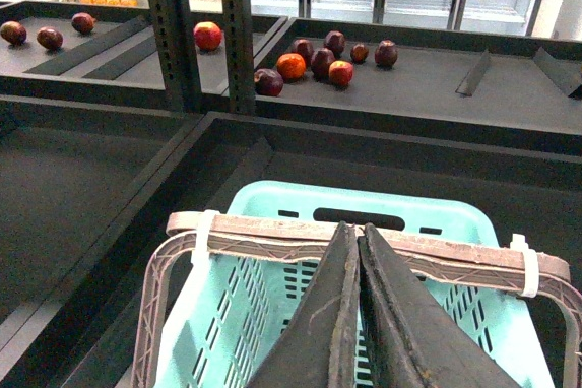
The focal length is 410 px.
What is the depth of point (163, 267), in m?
0.273
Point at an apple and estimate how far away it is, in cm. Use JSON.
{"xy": [341, 70], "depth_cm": 122.1}
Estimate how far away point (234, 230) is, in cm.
27.0
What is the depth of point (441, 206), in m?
0.458
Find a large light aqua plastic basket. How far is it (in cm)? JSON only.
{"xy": [235, 306], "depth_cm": 42.2}
